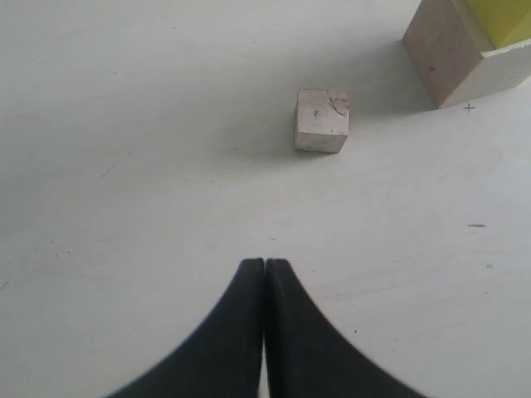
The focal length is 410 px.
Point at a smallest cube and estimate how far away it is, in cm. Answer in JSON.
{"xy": [321, 128], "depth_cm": 31.6}
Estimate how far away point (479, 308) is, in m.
0.313
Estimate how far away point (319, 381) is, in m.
0.062
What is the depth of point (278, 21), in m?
0.393
